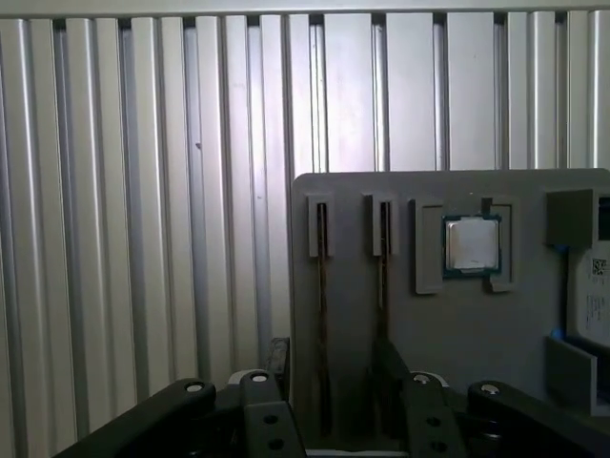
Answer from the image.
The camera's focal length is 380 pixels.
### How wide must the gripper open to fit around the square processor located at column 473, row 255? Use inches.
Best guess: 1.3 inches.

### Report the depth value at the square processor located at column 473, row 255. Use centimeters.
That's 22.4 centimeters.

